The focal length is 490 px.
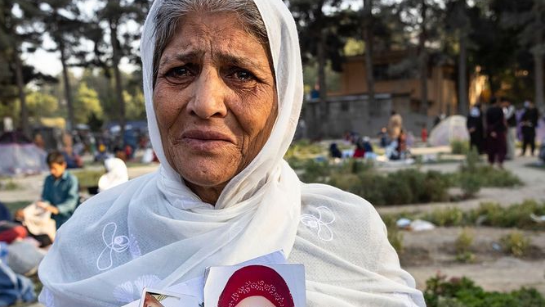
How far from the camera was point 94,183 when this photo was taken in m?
14.4

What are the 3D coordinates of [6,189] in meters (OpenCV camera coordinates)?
(-8.25, 1.11, 14.80)

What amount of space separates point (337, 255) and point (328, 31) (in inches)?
1428

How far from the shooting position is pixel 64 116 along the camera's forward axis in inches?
3045

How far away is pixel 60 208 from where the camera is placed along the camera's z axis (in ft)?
23.4

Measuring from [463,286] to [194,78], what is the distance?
11.7 ft

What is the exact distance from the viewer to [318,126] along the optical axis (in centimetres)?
3683

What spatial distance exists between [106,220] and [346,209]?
0.76 metres

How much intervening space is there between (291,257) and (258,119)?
0.41 m

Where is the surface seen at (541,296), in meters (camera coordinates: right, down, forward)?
(2.05, 1.10, 3.84)

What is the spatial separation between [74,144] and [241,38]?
30.2 m

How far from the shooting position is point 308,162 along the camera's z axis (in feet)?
40.0

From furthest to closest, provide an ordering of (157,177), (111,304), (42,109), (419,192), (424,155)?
(42,109), (424,155), (419,192), (157,177), (111,304)

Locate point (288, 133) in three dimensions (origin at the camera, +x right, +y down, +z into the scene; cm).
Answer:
(4, -6, 148)

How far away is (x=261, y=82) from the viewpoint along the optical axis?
1.38m

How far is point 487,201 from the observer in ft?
30.2

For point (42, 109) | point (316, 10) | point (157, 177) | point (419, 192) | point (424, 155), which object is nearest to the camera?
point (157, 177)

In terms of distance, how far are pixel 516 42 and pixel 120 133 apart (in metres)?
27.1

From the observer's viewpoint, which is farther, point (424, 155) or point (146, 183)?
point (424, 155)

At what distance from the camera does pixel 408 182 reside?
9960mm

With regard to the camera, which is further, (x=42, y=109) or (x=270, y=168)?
(x=42, y=109)

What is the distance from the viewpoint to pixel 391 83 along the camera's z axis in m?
41.5
